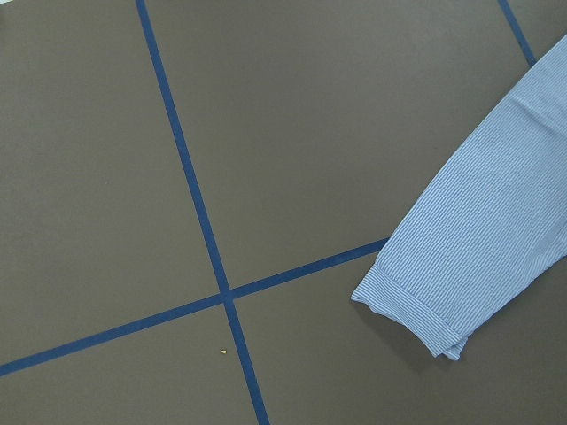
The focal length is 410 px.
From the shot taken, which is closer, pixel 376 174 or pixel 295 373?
pixel 295 373

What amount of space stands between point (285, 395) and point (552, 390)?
0.257 m

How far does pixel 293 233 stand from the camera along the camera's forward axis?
0.422 metres

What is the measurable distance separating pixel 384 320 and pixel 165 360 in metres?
0.217

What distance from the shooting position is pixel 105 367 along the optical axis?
39.5 centimetres

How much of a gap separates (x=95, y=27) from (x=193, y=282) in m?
0.310

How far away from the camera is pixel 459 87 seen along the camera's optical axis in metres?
0.454

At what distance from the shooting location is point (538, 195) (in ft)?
1.402

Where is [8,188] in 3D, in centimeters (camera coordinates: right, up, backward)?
(-28.7, 2.8, -42.7)

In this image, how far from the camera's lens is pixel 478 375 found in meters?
0.397

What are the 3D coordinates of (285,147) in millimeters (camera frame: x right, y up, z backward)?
(2, 72, -439)

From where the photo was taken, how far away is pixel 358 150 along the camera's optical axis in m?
0.439

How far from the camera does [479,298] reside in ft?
1.317

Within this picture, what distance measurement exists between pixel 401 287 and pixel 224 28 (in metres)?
0.341

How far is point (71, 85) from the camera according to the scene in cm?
45.0

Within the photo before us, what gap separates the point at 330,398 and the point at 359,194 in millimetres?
203

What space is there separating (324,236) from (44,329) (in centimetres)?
29.0

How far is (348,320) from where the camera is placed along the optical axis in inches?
16.00

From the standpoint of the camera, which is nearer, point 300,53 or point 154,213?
point 154,213

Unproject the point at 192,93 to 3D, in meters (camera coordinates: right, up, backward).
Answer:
(-0.100, 0.133, -0.450)
